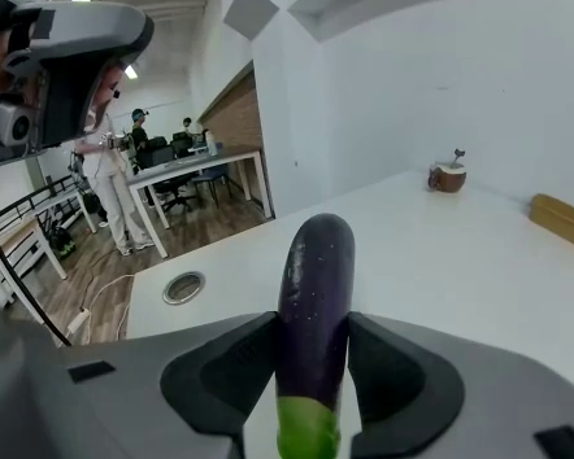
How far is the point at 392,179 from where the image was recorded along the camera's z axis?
1.802 feet

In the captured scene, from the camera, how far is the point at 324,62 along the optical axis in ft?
2.504

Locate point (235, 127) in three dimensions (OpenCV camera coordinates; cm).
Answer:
(-73.8, -139.5, 249.8)

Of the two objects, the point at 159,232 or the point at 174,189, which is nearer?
the point at 159,232

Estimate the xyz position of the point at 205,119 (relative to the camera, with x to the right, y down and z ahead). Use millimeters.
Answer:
(-2238, -2881, 4675)

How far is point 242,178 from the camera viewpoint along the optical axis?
2.813m

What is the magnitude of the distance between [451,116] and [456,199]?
0.272 m

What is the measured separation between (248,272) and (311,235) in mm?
197

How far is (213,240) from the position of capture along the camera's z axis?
210.6 cm

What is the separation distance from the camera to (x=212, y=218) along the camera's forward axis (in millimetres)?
2617

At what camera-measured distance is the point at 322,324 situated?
97 mm

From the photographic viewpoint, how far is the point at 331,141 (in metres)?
0.946

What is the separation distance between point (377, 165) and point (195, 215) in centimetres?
266.4

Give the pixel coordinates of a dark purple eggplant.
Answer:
(318,276)

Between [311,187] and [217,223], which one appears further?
[217,223]

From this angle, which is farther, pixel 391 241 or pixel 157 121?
pixel 157 121

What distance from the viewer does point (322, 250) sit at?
4.57 inches

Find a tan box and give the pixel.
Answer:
(561, 219)

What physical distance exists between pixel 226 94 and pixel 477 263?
3.007 meters
